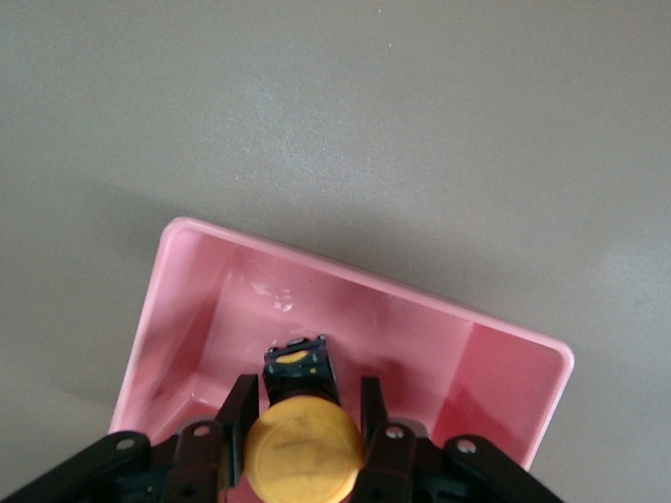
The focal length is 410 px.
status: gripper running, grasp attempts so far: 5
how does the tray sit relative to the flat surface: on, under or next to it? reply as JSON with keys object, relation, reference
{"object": "tray", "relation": "on", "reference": "flat surface"}

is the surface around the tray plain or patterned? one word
plain

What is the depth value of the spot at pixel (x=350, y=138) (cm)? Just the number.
19.5

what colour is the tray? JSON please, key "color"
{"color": "pink"}

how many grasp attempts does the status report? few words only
5 grasp attempts

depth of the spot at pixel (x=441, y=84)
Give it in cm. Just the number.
19.2

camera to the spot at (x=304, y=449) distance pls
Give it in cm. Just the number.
12.8

